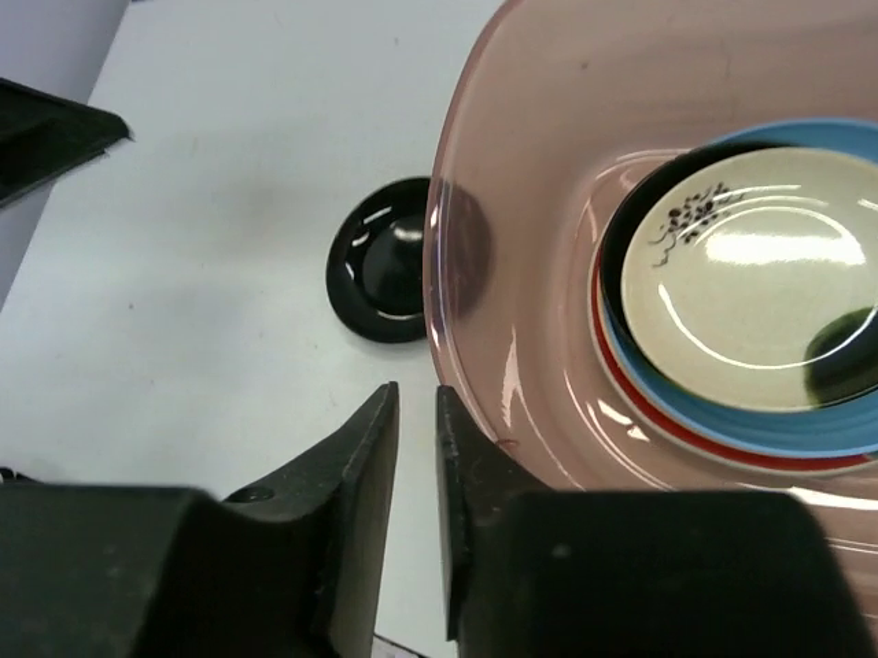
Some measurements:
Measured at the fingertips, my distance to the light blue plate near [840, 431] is 24 centimetres.
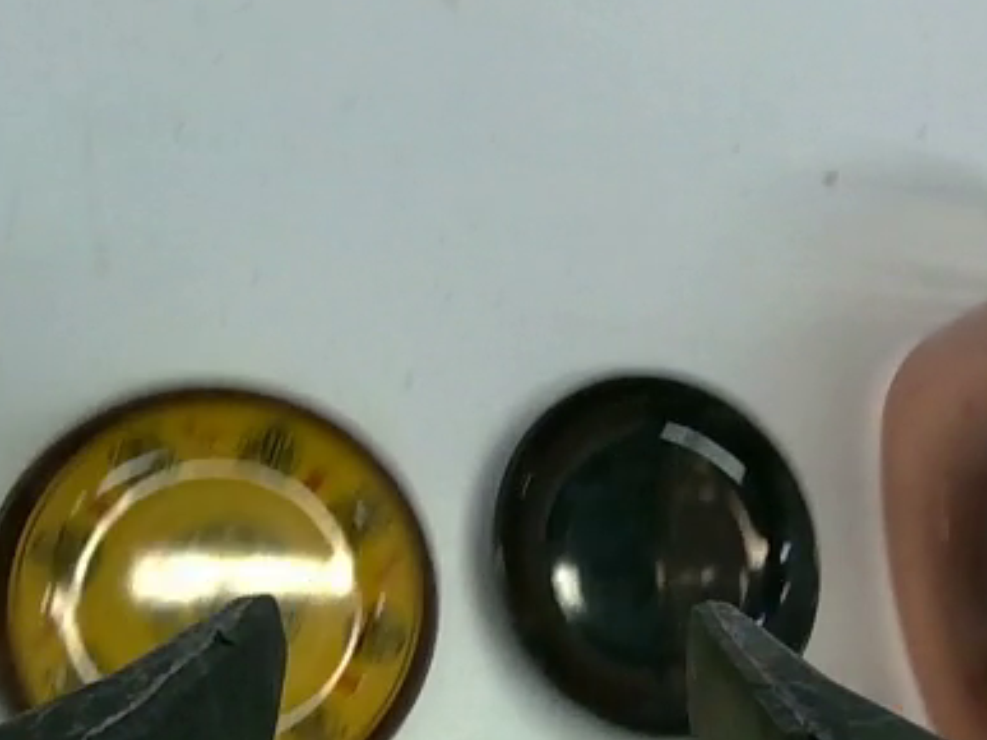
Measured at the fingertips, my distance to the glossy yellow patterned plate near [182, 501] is 23 centimetres.
